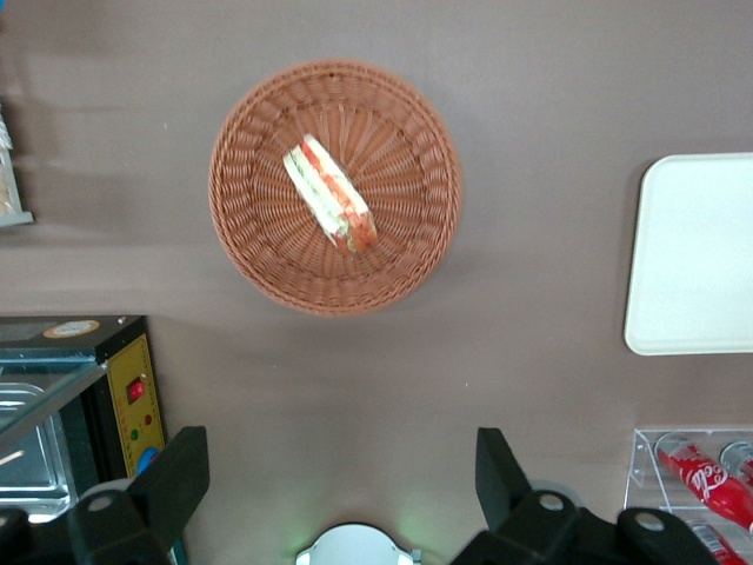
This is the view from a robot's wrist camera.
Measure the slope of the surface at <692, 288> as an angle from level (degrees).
Approximately 0°
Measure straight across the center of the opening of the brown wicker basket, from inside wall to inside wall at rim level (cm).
Approximately 27.5 centimetres
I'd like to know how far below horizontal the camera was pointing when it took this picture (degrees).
Approximately 75°
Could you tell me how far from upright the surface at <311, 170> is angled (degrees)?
Approximately 43°
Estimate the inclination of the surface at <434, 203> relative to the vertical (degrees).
Approximately 37°
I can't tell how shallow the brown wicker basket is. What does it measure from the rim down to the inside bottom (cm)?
Approximately 4.4 centimetres
